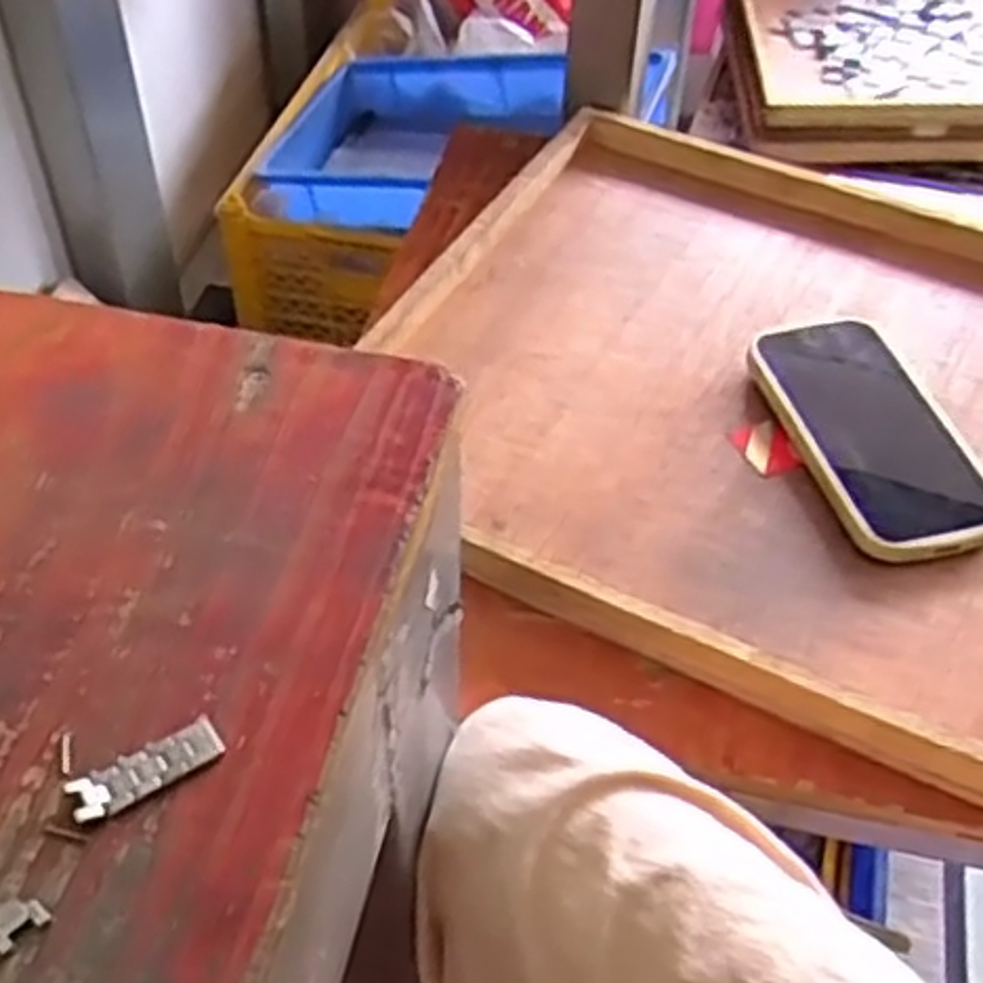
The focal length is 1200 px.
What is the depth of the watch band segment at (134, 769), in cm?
29.7
